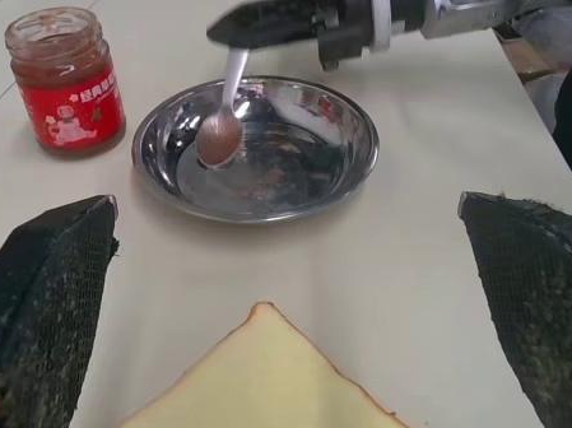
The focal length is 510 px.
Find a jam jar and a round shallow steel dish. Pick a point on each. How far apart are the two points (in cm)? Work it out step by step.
Jam jar: pixel (59, 49), depth: about 27.4 cm
Round shallow steel dish: pixel (307, 150), depth: about 30.5 cm
Gap in the image plane: about 14.9 cm
Depth gap = 30.5 - 27.4 = 3.1 cm
Distance = sqrt(gap in the image plane^2 + depth gap^2) = sqrt(14.9^2 + 3.1^2) = 15.2 cm
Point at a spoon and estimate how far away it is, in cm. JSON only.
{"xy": [219, 134], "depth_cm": 30.9}
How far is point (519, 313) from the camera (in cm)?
8.1
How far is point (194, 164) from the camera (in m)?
0.300
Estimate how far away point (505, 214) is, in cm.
8.6
